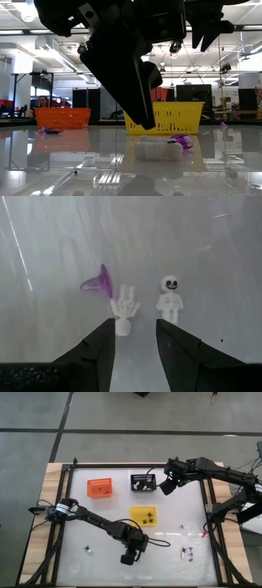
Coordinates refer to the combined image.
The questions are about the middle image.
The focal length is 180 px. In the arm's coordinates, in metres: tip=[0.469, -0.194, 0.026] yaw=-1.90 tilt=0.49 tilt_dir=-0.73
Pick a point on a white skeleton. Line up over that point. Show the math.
White skeleton: at (170, 298)
Spot straight below the gripper: (128, 324)
Gap right in the image: about 0.032 m
Gap up in the image: about 0.020 m
Image right, in the arm's axes = (cos(yaw), sin(yaw)) = (cos(-1.90), sin(-1.90)) = (-0.323, -0.946)
Image up, in the arm's axes = (-sin(yaw), cos(yaw)) = (0.946, -0.323)
Move = gap right * image right + gap up * image up = 0.032 * (-0.323, -0.946) + 0.020 * (0.946, -0.323) = (0.009, -0.037) m
Goal = tip + move = (0.469, -0.194) + (0.009, -0.037) = (0.478, -0.231) m
Distance to move = sqrt(0.009^2 + (-0.037)^2) = 0.038 m
Lined up to begin with (within 0.02 m)? 0.038 >= 0.02, so no
